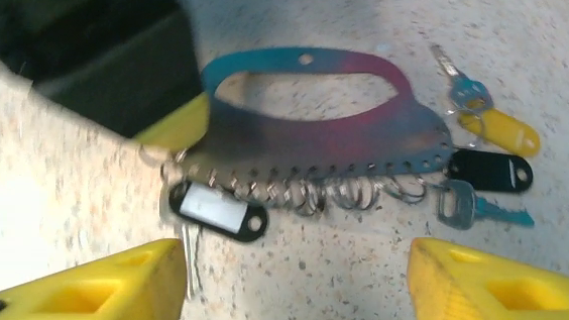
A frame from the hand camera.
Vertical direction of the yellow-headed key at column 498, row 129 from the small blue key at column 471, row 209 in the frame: up
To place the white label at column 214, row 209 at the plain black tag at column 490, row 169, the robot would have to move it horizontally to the right in the image.
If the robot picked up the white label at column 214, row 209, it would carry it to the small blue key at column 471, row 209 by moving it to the right in the frame.
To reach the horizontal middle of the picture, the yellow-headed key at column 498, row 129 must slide left.
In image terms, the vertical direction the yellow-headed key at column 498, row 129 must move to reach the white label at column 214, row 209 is down.
